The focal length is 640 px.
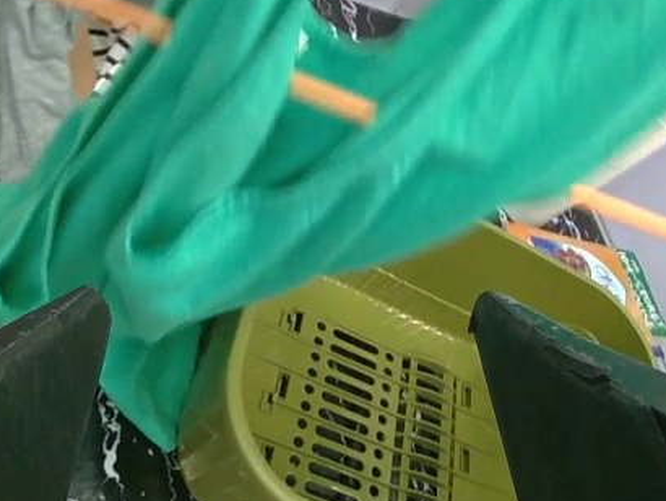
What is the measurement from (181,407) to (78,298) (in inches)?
15.28

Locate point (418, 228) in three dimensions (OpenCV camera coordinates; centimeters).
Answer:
(3.1, -0.8, 23.4)

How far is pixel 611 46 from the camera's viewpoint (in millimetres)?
185

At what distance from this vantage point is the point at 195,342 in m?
0.505

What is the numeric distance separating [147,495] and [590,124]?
0.414 m

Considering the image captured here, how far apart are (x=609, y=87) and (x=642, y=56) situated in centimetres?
1.2

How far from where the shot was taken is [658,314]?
2.769 ft

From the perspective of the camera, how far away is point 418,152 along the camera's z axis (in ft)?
0.691

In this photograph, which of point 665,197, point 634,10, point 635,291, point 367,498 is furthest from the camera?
point 665,197

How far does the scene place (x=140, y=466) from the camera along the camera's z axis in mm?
479

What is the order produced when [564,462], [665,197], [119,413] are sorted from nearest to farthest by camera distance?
[564,462] → [119,413] → [665,197]

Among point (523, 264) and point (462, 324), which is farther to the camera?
point (462, 324)

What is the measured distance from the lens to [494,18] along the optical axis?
18.5 centimetres

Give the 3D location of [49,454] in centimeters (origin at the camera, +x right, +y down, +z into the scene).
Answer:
(-5.0, 3.6, 11.1)

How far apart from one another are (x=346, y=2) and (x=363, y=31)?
58mm

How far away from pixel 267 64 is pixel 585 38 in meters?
0.096

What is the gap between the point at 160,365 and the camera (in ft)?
1.622

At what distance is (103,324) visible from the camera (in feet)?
0.460

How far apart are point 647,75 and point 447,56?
0.190 ft

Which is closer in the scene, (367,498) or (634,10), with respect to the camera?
(634,10)

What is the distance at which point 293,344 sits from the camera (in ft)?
1.877

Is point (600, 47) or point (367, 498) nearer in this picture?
point (600, 47)

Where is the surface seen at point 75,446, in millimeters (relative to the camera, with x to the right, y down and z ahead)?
(-51, 39, 125)
